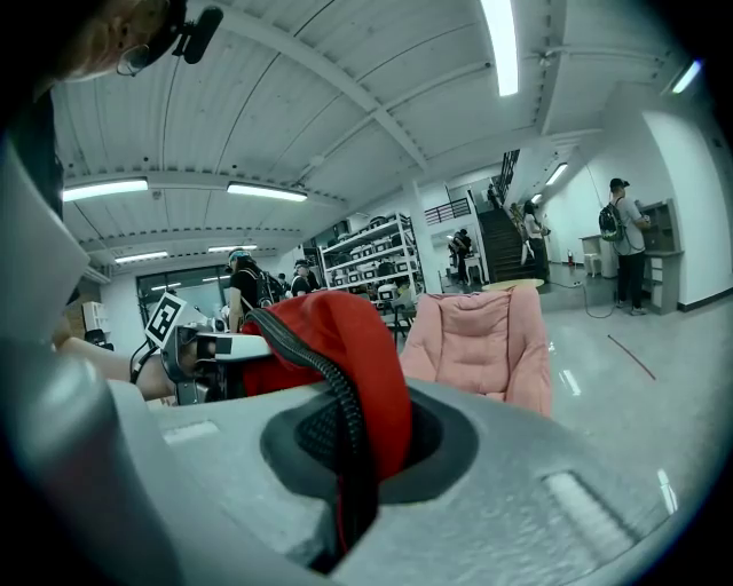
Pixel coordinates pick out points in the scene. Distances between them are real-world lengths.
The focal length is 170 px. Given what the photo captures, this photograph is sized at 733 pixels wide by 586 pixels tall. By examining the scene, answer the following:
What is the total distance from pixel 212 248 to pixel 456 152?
5.775 metres

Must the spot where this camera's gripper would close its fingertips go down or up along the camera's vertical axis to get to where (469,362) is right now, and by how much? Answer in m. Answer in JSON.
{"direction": "down", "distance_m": 0.310}

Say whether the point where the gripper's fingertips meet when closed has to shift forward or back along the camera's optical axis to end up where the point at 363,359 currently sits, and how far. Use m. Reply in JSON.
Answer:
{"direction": "back", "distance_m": 0.024}

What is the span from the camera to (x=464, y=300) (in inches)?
34.78

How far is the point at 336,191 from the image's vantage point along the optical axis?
10.698 ft

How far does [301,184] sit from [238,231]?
2.599 meters

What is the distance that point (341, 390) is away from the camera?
0.270 ft

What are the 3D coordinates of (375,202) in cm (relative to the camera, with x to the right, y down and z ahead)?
(12.8, -194.9, 360.8)

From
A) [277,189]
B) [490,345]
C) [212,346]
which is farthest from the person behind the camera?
[277,189]

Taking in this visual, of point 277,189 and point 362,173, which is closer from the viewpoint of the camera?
point 277,189

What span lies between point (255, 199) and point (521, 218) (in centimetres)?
677.6

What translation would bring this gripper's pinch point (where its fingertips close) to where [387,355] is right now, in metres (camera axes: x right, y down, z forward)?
(0.016, -0.019, -0.021)

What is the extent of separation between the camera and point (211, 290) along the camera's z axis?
4303mm

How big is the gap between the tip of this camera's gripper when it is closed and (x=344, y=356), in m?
0.024

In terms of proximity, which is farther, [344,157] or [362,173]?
[362,173]

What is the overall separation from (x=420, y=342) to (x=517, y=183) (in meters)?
5.366

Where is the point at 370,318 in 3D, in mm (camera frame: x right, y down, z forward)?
(1, 16, 93)

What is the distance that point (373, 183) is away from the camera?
10.561 feet

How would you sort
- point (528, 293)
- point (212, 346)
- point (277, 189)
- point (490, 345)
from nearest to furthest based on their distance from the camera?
1. point (212, 346)
2. point (528, 293)
3. point (490, 345)
4. point (277, 189)

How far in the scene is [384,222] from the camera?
2.883 m

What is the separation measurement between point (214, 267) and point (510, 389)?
6.787 meters

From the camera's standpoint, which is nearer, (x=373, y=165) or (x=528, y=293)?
(x=528, y=293)

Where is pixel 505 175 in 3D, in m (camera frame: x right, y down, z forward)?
(4.093, -3.434, 3.855)

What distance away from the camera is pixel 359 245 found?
3.560 meters

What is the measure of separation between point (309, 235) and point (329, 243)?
1.262 m

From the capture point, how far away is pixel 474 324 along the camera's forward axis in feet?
2.641

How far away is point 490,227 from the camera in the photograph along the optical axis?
14.127ft
